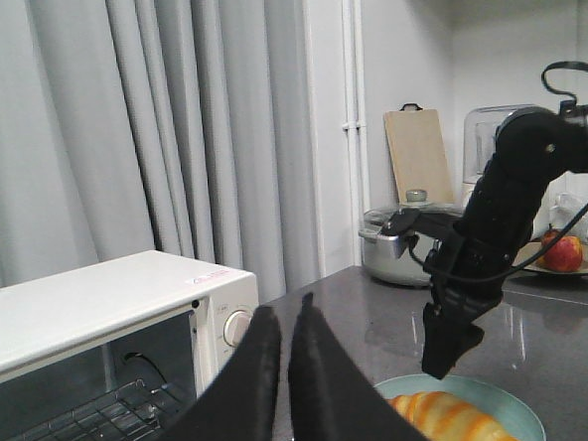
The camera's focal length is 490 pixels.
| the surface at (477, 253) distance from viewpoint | 44.1 centimeters |
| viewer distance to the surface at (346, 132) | 118.5 centimeters |
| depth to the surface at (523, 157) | 39.9 centimeters |
